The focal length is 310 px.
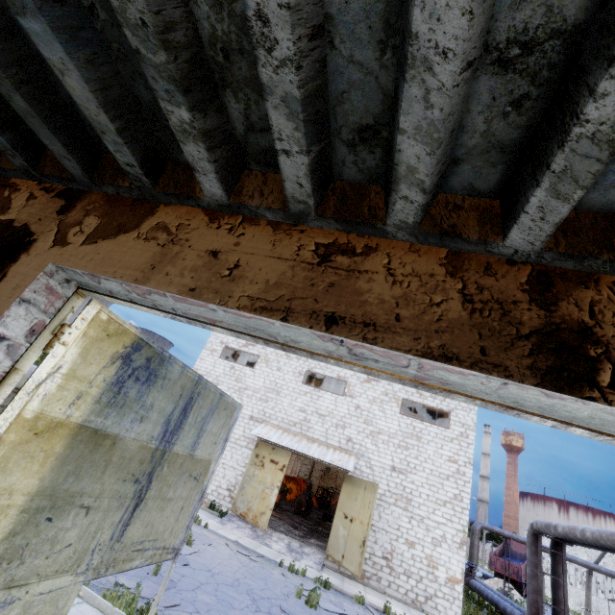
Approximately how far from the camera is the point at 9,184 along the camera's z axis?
231cm

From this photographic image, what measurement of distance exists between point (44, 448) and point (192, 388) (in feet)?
4.40

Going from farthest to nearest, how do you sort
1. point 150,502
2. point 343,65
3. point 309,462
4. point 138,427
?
1. point 309,462
2. point 150,502
3. point 138,427
4. point 343,65

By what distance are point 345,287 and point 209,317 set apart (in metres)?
0.78

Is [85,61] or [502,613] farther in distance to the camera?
[502,613]

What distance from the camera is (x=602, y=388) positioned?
1.12m

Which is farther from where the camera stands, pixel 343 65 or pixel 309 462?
pixel 309 462

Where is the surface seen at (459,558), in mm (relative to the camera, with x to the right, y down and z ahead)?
(7472, 12328, 15086)

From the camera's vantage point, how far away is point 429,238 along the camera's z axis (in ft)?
4.94

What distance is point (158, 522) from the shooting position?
3.08m

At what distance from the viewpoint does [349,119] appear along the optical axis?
1.31 m

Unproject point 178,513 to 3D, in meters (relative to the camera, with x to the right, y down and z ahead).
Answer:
(-1.41, 2.25, 3.36)

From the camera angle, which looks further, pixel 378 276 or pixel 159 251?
pixel 159 251

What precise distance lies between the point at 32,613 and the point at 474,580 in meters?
27.7

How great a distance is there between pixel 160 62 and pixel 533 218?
1.60 m

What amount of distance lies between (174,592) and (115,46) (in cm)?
1040

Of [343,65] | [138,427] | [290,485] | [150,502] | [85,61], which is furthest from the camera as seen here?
[290,485]

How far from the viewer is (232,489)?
58.4 feet

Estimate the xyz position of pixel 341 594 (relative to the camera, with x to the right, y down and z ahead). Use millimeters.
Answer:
(1350, 11354, 12172)

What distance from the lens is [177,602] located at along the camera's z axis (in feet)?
23.1

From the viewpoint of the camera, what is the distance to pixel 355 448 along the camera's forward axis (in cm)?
1814

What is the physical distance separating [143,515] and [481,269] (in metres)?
3.47

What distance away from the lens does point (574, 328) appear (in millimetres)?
1241
